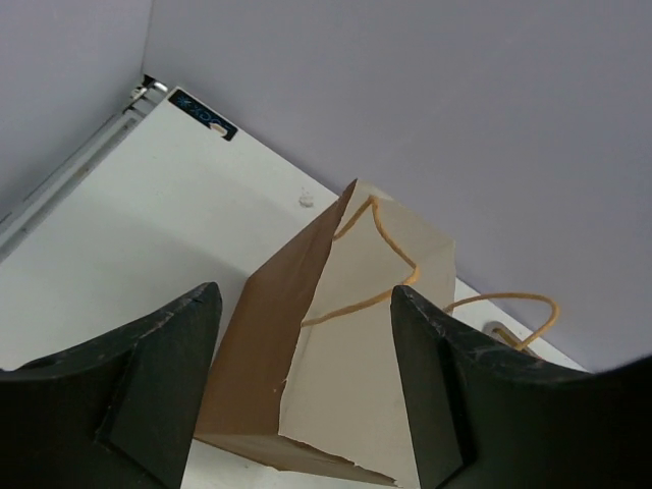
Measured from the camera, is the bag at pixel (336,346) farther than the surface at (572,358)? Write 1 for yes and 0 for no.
0
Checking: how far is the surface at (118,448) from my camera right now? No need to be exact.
Approximately 8cm
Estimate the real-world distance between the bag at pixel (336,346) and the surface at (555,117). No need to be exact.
Approximately 41cm
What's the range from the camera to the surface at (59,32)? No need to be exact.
Approximately 38cm
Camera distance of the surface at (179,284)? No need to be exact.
Approximately 50cm
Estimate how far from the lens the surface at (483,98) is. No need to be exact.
Approximately 49cm
